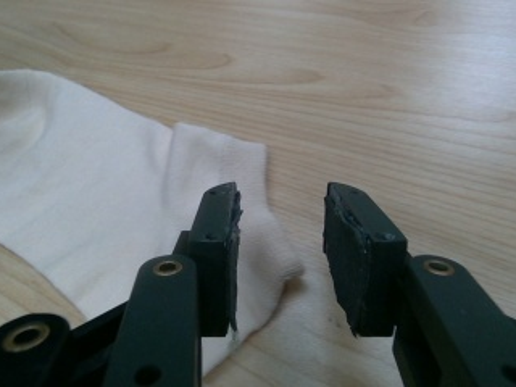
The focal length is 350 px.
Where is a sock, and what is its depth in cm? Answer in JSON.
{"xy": [76, 194], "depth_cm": 15.4}
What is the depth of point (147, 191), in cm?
14.9
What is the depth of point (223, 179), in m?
0.135
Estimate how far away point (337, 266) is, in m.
0.086
